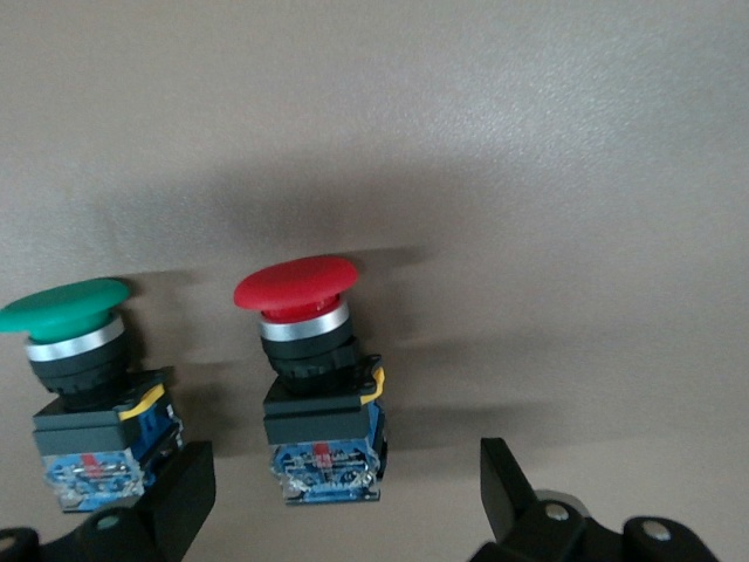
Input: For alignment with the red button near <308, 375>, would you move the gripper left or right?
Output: left
